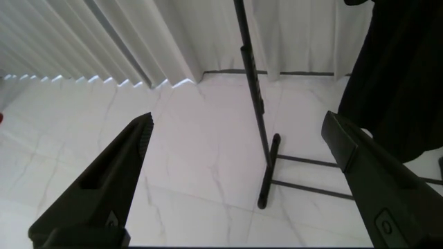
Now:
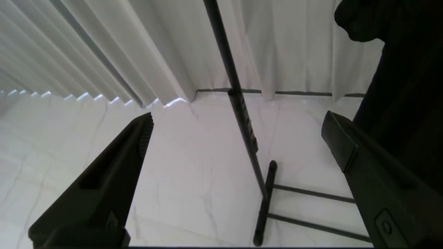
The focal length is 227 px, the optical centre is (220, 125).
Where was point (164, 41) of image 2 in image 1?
[175, 22]
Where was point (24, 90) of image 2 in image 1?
[35, 76]
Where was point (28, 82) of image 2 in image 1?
[40, 67]
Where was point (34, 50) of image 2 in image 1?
[49, 32]
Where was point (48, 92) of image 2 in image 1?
[59, 76]
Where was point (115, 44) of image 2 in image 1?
[128, 25]
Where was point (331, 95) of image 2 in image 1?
[333, 74]
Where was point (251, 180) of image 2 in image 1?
[256, 151]
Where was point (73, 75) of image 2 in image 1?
[85, 57]
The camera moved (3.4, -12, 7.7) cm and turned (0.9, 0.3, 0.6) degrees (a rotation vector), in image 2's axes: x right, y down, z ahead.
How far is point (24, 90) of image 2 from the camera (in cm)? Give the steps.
Same point in image 1: (35, 76)
Lens distortion: small
Corrected for the turn = (35, 76) rotated by (-0.9, -0.3, -0.6) degrees = (33, 81)
Parallax in x = 33 - 24 = 9 px, too small to triangulate
Depth by eye: about 224.3 cm
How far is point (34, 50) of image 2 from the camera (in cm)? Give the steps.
Same point in image 1: (49, 32)
Lens distortion: small
Corrected for the turn = (49, 32) rotated by (-0.9, -0.3, -0.6) degrees = (47, 38)
Parallax in x = 47 - 34 = 13 px
Pixels from centre = 47 - 220 = -173 px
Depth = (focal length * move right - pixels from centre * move ahead) / parallax = (227 * 3.4 - (-173) * 7.7) / 13 = (771.8 - (-1332.1)) / 13 = 2103.9 / 13 = 161.8 cm
